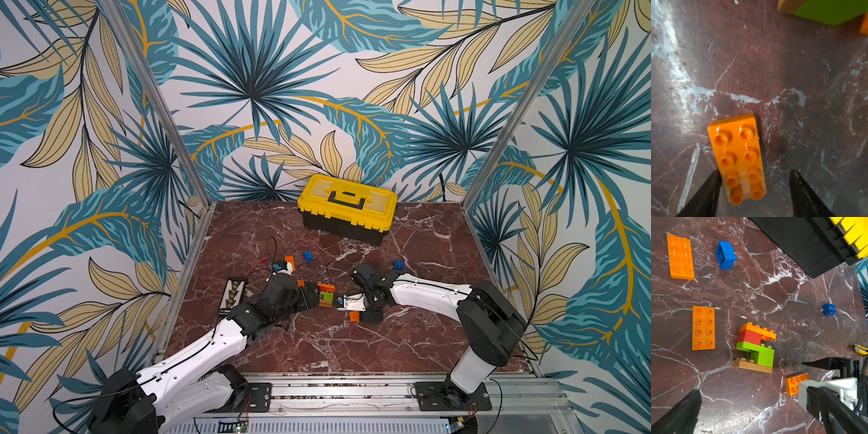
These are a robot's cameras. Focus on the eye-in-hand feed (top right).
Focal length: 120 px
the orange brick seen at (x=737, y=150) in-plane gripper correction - left 0.5 in, up 1.0 in
